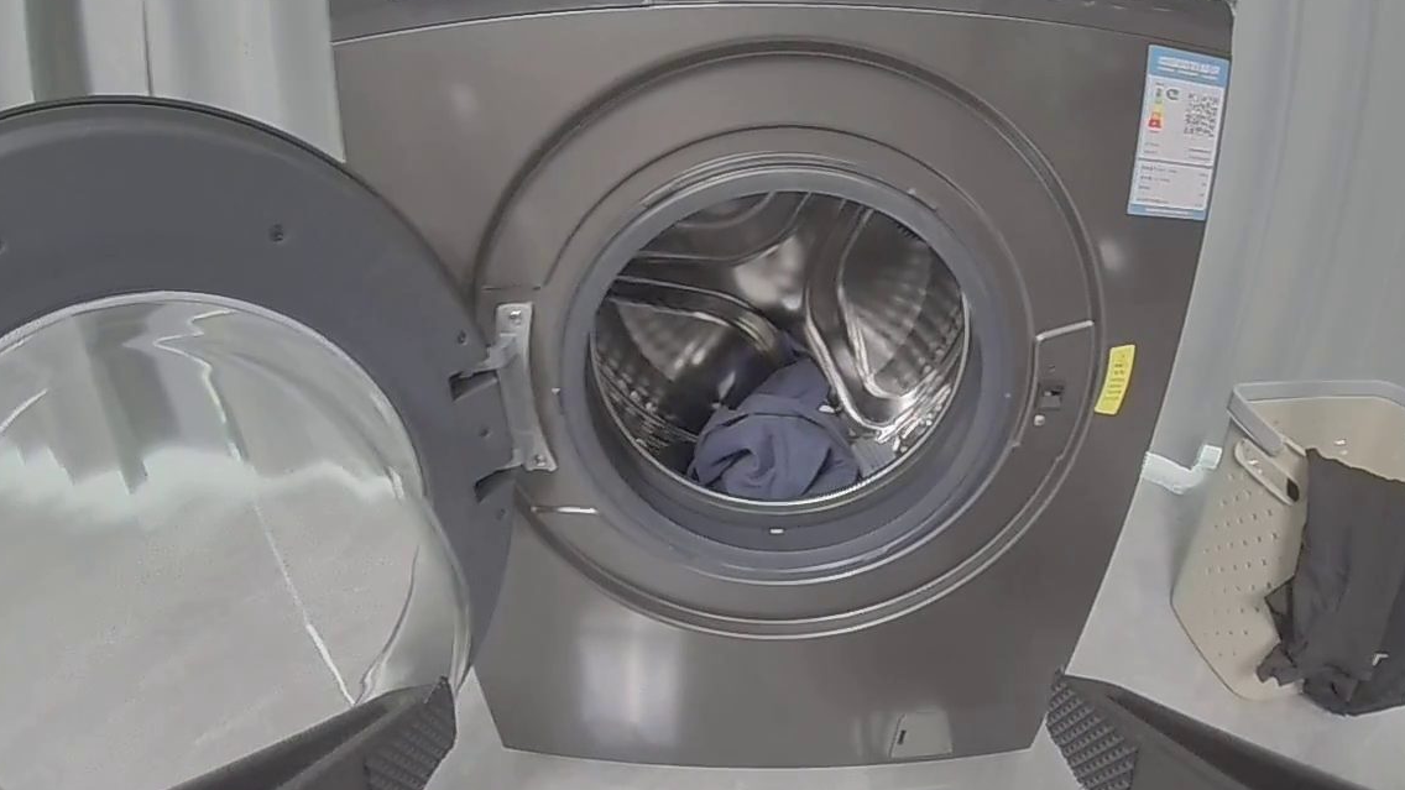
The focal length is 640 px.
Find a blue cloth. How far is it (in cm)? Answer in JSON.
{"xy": [776, 443], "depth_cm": 58.4}
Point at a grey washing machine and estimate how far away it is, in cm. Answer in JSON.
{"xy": [726, 93], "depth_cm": 36.5}
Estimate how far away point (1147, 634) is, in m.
0.778
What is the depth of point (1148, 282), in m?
0.396
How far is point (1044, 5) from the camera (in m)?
0.324
